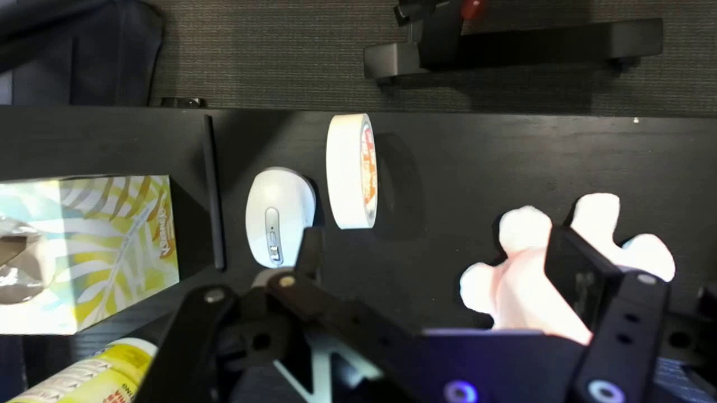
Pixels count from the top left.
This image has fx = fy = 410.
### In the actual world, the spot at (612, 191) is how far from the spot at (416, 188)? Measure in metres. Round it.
0.17 m

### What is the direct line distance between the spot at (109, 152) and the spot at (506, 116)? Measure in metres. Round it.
0.40 m

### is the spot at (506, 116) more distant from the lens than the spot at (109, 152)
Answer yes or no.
No

